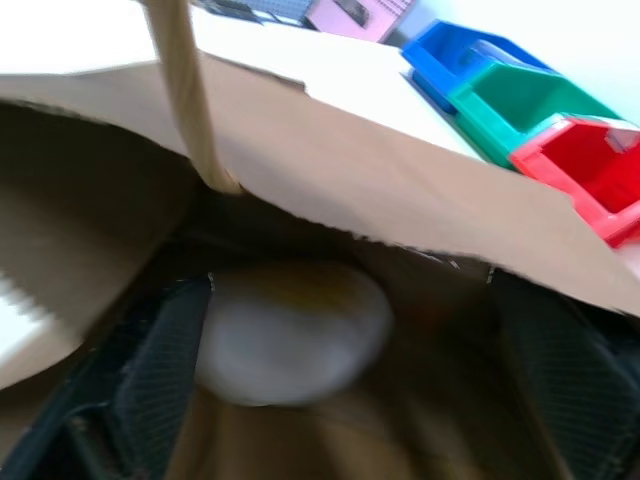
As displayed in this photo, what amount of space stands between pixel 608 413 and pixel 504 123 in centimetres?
46.5

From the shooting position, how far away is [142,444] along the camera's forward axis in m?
0.063

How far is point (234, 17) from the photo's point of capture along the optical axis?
0.513 m

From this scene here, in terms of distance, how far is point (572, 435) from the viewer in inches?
2.66

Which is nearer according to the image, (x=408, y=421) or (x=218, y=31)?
(x=408, y=421)

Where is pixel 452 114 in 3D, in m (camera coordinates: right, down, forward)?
(0.192, -0.172, 0.543)

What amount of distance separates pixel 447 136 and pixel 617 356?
0.469 m

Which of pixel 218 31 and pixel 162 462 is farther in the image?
pixel 218 31

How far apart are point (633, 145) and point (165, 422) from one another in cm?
62.6

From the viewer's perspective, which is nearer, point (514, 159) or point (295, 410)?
point (295, 410)

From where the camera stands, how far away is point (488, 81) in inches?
19.48

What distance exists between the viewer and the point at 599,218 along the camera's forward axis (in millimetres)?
366

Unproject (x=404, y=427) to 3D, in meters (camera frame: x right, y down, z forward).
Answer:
(0.036, 0.076, 0.156)

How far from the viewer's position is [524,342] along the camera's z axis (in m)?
0.082

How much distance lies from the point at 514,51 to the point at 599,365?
714mm

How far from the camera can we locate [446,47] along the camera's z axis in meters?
0.593

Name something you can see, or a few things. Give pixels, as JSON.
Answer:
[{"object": "paper bag", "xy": [400, 191]}]

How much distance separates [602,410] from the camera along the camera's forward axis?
0.202 feet
